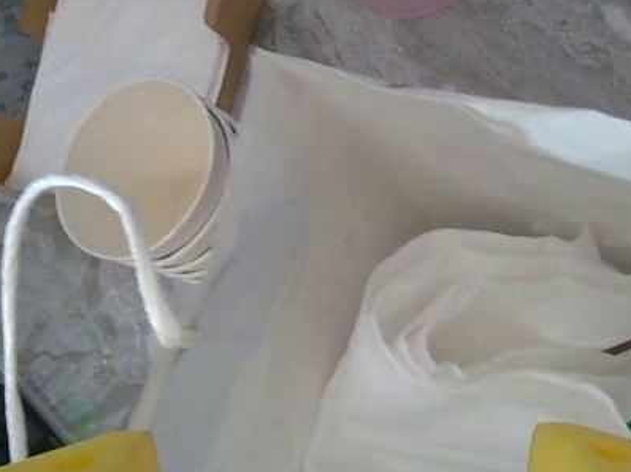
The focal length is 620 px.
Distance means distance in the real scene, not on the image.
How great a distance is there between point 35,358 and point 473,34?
43.0 centimetres

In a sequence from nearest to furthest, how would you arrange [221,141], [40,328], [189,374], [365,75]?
[189,374], [221,141], [365,75], [40,328]

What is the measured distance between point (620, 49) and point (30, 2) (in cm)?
49.4

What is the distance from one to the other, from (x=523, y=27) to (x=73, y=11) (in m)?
0.396

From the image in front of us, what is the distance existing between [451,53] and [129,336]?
32.0 centimetres

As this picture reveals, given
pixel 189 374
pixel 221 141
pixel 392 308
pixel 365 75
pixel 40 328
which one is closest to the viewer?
pixel 189 374

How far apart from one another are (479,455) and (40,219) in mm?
480

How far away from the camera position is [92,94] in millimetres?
525

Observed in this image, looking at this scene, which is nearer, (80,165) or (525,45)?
(80,165)

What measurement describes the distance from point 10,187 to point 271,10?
0.272 metres

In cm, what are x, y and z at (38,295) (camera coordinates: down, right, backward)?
(5.1, -23.7, -53.8)

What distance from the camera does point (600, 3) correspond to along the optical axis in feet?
1.271

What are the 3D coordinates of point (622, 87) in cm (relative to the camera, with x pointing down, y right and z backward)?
(-9.1, 18.8, -36.9)

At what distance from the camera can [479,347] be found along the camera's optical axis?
0.656 ft

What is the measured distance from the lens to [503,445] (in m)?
0.190

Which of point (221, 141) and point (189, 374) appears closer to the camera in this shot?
point (189, 374)

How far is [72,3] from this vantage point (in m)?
0.564

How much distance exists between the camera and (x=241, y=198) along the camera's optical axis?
14.7 cm

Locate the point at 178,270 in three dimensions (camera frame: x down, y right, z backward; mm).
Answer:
(16, -65, -298)

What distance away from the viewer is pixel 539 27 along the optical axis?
401mm

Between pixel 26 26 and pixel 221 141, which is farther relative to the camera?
pixel 26 26

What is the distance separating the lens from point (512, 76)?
0.401 metres

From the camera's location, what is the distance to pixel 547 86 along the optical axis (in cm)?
38.9
